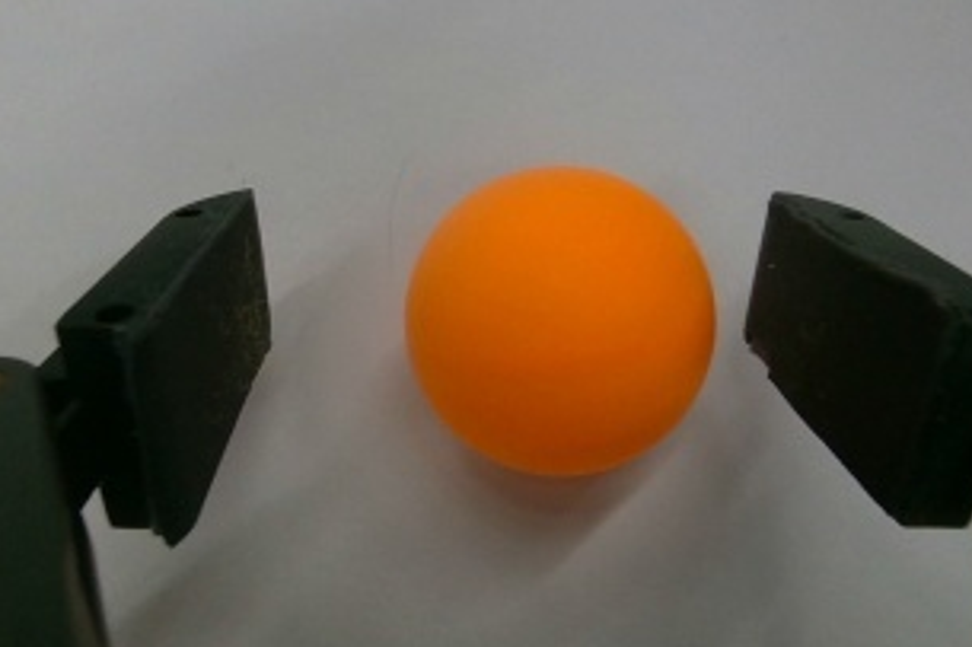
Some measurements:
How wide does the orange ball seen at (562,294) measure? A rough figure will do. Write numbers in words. thirty-six millimetres
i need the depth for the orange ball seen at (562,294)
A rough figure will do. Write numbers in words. seventy-six millimetres
